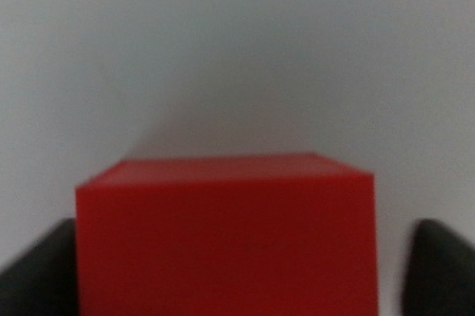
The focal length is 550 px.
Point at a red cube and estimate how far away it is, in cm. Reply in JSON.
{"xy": [228, 240], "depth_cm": 10.1}
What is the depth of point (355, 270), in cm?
10.2
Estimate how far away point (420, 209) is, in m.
0.151
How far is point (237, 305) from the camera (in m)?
0.101
